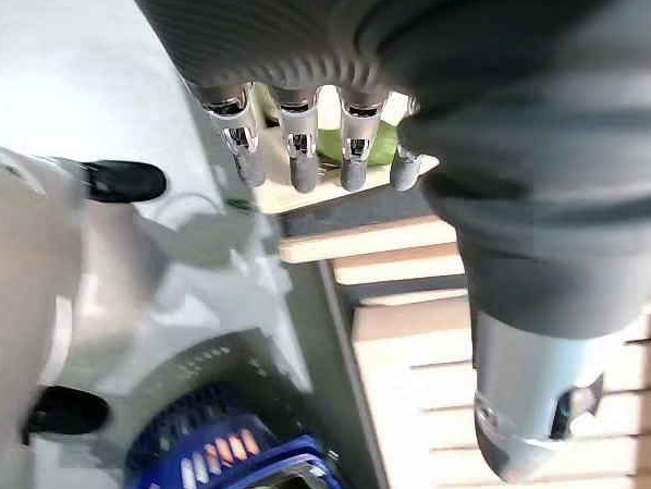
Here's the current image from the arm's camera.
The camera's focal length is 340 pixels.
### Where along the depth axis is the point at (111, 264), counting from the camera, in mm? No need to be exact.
592 mm.

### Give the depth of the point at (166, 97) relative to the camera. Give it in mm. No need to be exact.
596 mm.

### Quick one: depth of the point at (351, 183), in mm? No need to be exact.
177 mm.

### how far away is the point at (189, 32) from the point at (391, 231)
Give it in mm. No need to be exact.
203 mm.

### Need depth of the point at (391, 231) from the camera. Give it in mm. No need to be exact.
256 mm.

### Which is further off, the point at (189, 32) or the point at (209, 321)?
The point at (209, 321).

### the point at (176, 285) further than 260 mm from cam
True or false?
True.

